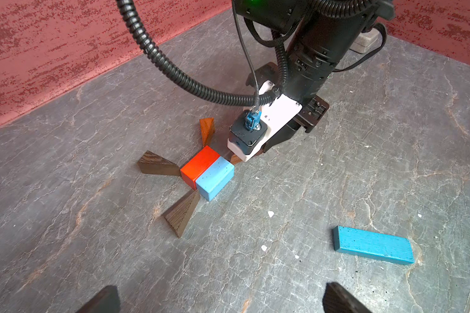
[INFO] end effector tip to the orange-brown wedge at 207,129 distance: 29 cm
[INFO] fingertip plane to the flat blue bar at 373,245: 14 cm
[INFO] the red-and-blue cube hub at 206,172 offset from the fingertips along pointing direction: 22 cm
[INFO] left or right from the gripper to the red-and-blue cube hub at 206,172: left
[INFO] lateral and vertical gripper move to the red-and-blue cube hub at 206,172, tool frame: left: 2 cm, down: 5 cm
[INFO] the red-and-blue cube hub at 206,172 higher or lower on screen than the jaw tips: higher
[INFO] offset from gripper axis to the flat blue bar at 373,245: right: 20 cm, down: 11 cm
